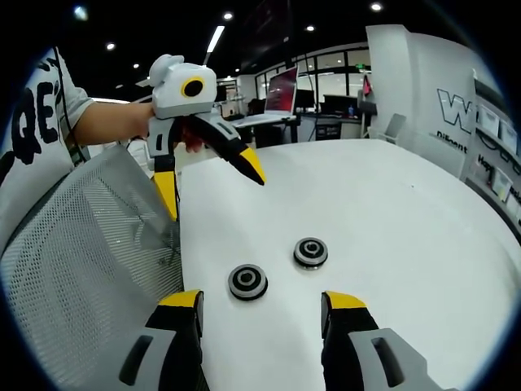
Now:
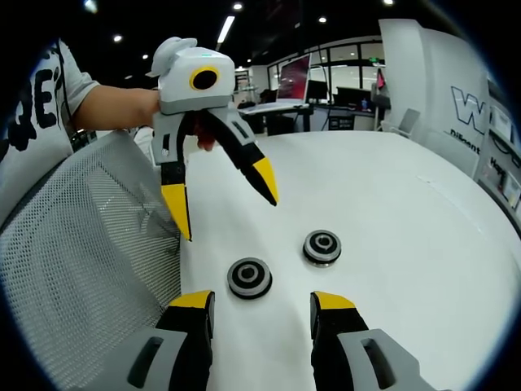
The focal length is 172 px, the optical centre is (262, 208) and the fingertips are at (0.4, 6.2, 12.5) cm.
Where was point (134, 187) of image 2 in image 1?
[131, 200]
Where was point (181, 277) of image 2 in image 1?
[182, 285]
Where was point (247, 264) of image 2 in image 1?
[246, 269]
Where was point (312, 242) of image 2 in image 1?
[301, 248]
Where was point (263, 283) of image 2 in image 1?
[260, 286]
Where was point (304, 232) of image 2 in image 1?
[294, 240]
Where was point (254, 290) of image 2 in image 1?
[252, 292]
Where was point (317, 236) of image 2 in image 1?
[305, 243]
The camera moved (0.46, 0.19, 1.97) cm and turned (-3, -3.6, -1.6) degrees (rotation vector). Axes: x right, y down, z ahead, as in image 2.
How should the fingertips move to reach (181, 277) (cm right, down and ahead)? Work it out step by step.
Same point in image 1: (182, 285)
Lens distortion: too large to triangulate
Estimated depth ≈ 17.2 cm
Right of the camera ≈ -9.3 cm
Down from the camera ≈ 8.0 cm
Offset = (right, down, depth) - fingertips = (-9.3, 8.0, 17.2) - (0.4, 6.2, 12.5) = (-9.7, 1.8, 4.7) cm
If I closed now, would that point be between the fingertips? no
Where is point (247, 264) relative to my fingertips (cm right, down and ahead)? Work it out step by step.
Same point in image 1: (246, 269)
Lens distortion: small
Corrected for the turn = (246, 269) rotated by (3, 3.6, 1.6) degrees = (255, 259)
Shift in x = 255 - 247 = 8 px, too small to triangulate
Estimated depth ≈ 16.5 cm
Right of the camera ≈ -1.5 cm
Down from the camera ≈ 5.6 cm
Offset = (right, down, depth) - fingertips = (-1.5, 5.6, 16.5) - (0.4, 6.2, 12.5) = (-1.9, -0.6, 4.0) cm
If I closed now, would that point be between the fingertips? no
